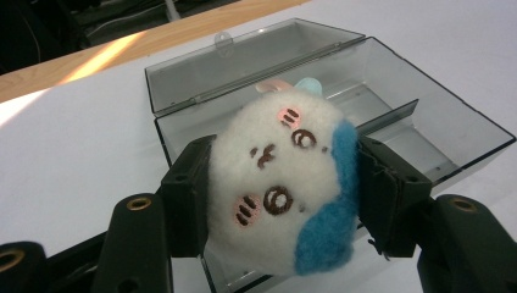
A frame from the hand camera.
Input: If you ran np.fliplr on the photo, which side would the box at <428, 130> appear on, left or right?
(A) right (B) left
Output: B
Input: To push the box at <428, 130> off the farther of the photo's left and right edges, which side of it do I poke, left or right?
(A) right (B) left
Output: A
